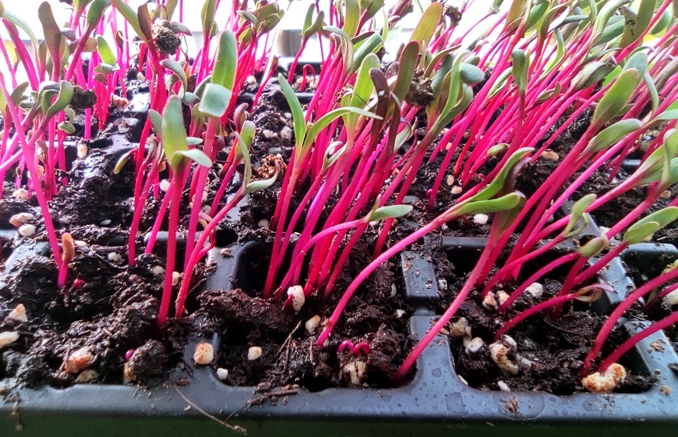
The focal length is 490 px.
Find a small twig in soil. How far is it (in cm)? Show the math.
Pixel: (211, 416)
Endpoints: (173, 386), (245, 434)
Size in pixels = √((245 − 173)² + (434 − 386)²) = 87 px
Real size ≈ 1.7 cm
Distance = focal length × real size / size in pixels = 490 × 1.7 / 87 = 9.6 cm
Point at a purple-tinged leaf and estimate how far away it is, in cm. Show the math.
Pixel: (612, 134)
Endpoints: (583, 152), (640, 120)
Size in pixels = √((640 − 583)² + (152 − 120)²) = 65 px
Real size ≈ 1.4 cm
Distance = focal length × real size / size in pixels = 490 × 1.4 / 65 = 10.6 cm
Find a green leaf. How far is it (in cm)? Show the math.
Pixel: (294, 111)
Endpoints: (281, 74), (300, 157)
Size in pixels = √((300 − 281)² + (157 − 74)²) = 85 px
Real size ≈ 1.7 cm
Distance = focal length × real size / size in pixels = 490 × 1.7 / 85 = 9.8 cm
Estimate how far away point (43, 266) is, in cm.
11.8
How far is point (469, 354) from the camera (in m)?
0.116
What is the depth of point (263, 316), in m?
0.115
